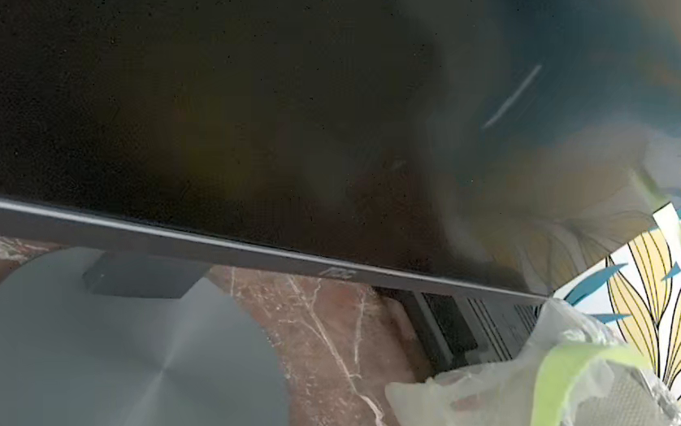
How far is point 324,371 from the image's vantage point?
54.0 centimetres

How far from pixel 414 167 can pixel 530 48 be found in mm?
74

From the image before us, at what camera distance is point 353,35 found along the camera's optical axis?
195 millimetres

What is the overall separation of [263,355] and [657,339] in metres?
0.543

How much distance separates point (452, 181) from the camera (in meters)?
0.288

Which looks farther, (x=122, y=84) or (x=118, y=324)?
(x=118, y=324)

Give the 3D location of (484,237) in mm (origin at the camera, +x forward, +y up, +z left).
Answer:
(360, -15, -97)

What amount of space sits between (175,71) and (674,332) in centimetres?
72.2

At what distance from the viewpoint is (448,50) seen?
0.212 m

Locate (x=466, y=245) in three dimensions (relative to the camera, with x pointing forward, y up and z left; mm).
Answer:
(359, -20, -84)

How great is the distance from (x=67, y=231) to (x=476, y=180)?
0.581 feet

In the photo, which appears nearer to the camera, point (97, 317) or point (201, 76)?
point (201, 76)

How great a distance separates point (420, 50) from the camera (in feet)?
0.683

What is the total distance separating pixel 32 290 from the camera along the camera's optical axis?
403mm

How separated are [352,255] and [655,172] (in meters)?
0.239

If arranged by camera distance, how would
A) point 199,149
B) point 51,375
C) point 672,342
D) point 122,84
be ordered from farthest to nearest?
point 672,342 → point 51,375 → point 199,149 → point 122,84

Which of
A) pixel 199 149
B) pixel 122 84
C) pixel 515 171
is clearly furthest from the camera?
pixel 515 171

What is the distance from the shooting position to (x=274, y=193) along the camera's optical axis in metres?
0.250

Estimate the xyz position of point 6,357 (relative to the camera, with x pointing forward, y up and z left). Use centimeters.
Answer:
(36.7, -7.9, 17.6)

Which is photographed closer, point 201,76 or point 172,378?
point 201,76

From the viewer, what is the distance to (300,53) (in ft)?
0.640

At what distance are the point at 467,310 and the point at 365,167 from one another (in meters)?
0.445

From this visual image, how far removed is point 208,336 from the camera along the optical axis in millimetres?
461
